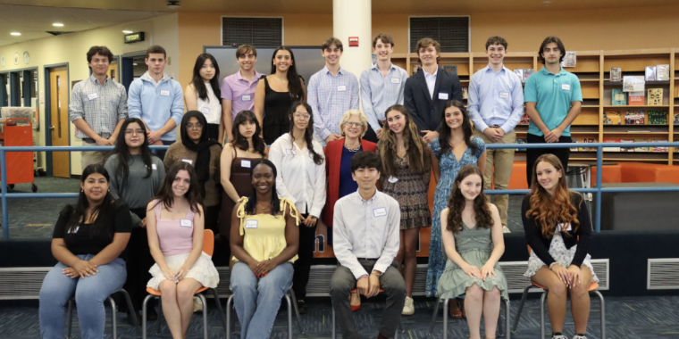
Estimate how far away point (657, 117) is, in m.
8.227
